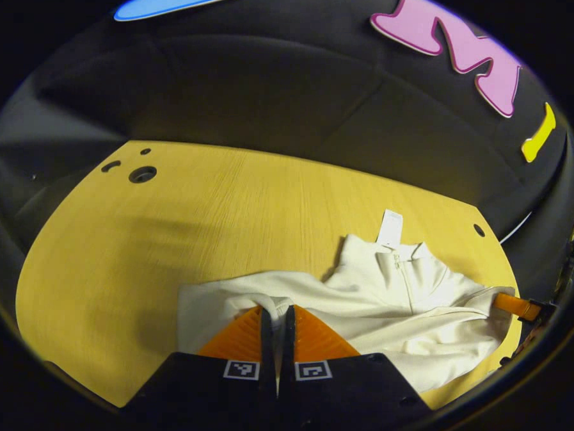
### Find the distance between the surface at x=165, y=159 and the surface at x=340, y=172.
Approx. 36.0cm.

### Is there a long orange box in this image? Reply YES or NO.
NO.

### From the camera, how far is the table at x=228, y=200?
Approx. 29.7cm.

